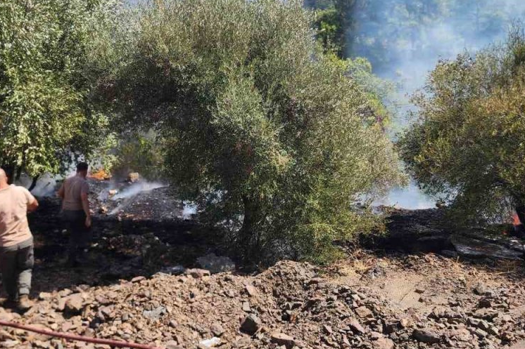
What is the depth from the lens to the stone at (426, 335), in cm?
615.2
